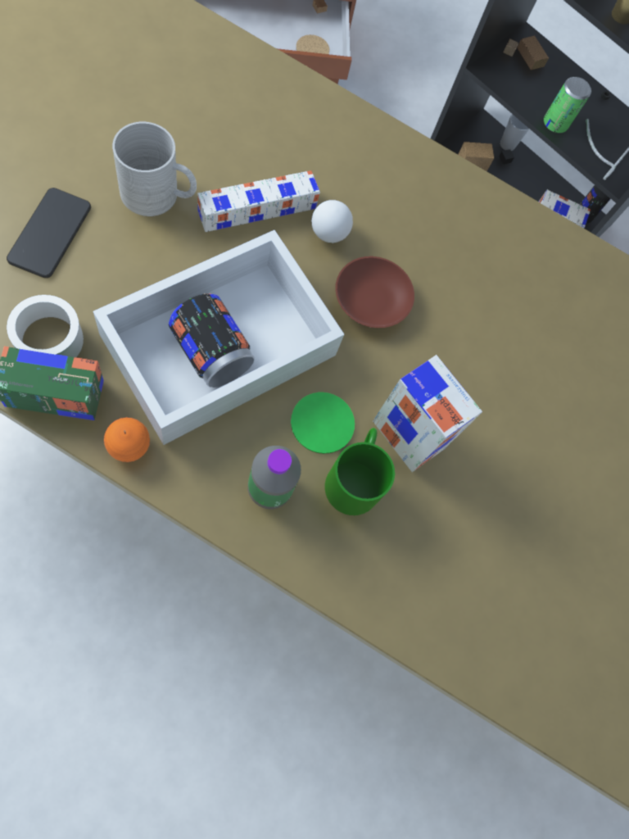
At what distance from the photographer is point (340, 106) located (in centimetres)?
133.9

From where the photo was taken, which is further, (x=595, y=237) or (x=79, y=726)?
(x=79, y=726)

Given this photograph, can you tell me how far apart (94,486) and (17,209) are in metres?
0.739

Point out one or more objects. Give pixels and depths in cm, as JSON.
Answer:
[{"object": "bowl", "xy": [374, 292], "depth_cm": 121.5}, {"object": "mug", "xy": [359, 477], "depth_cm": 110.5}]

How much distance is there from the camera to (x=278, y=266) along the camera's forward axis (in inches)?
45.90

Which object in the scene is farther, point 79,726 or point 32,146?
point 79,726

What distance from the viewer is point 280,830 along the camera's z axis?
1550 mm

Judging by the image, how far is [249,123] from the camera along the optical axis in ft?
4.255

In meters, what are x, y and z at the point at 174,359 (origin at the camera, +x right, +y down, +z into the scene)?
(-0.212, -0.091, 1.126)

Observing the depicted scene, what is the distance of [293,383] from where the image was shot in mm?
1145

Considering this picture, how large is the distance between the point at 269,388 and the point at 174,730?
86.9cm

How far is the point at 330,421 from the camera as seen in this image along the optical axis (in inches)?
44.41

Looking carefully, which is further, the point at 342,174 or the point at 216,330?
the point at 342,174

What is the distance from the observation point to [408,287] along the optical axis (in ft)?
3.956

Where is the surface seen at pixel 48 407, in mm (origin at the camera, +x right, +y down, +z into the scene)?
(-373, -17, 1049)

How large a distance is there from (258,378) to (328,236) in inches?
11.47

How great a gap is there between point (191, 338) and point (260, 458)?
0.210m

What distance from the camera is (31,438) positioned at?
1.748 m
